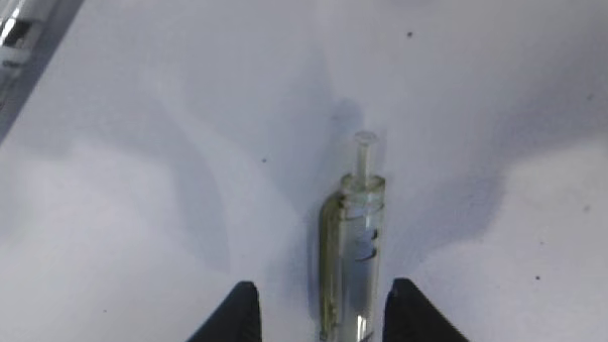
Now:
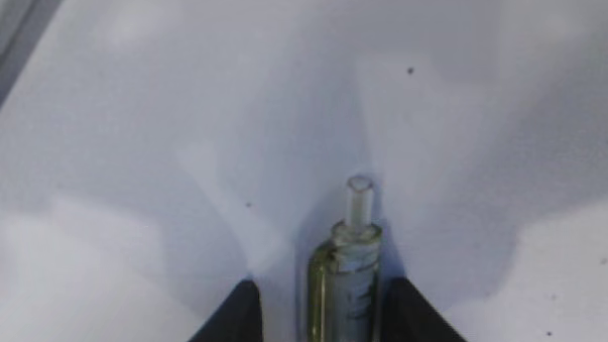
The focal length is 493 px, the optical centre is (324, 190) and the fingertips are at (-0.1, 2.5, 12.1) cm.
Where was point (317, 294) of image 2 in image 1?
[327, 240]
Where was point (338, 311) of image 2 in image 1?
[346, 254]
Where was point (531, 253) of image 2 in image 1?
[519, 200]
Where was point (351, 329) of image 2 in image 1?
[358, 271]
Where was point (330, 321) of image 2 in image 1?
[339, 264]
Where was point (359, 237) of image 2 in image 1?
[365, 186]
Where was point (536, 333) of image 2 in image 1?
[525, 277]
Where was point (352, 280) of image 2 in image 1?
[359, 226]
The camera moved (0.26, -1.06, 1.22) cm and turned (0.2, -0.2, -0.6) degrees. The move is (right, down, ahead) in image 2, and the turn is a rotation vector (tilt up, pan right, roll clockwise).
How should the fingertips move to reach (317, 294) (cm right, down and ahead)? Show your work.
Same point in image 1: (327, 240)
Lens distortion: small
Corrected for the turn = (327, 240) rotated by (-0.2, 0.2, 0.6) degrees = (328, 242)
Parallax in y = 242 - 294 = -52 px
Pixels from centre = 242 - 190 = 52 px
Depth = (focal length · move down - pixels from centre · move ahead) / parallax = (493 · (-1.06) - 52 · 1.22) / (-52) = (-522.58 - 63.44) / (-52) = -586.02 / (-52) = 11.3 cm
Right of the camera = (x - centre x) · depth / focal length = (317 - 324) · 11.3 / 493 = -0.2 cm
Down from the camera = (y - centre y) · depth / focal length = (294 - 190) · 11.3 / 493 = 2.4 cm
From the fingertips = (right, down, depth) - fingertips = (-0.2, 2.4, 11.3) - (-0.1, 2.5, 12.1) = (-0.1, -0.1, -0.8) cm
Would the fingertips close on that exact spot? yes
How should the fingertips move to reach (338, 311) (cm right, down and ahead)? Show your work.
Same point in image 1: (346, 254)
Lens distortion: small
Corrected for the turn = (346, 254) rotated by (-0.2, 0.2, 0.6) degrees = (347, 256)
Parallax in y = 256 - 311 = -55 px
Pixels from centre = 256 - 190 = 66 px
Depth = (focal length · move down - pixels from centre · move ahead) / parallax = (493 · (-1.06) - 66 · 1.22) / (-55) = (-522.58 - 80.52) / (-55) = -603.1 / (-55) = 11.0 cm
Right of the camera = (x - centre x) · depth / focal length = (338 - 324) · 11.0 / 493 = 0.3 cm
Down from the camera = (y - centre y) · depth / focal length = (311 - 190) · 11.0 / 493 = 2.7 cm
From the fingertips = (right, down, depth) - fingertips = (0.3, 2.7, 11.0) - (-0.1, 2.5, 12.1) = (0.4, 0.2, -1.1) cm
Would the fingertips close on that exact spot? yes
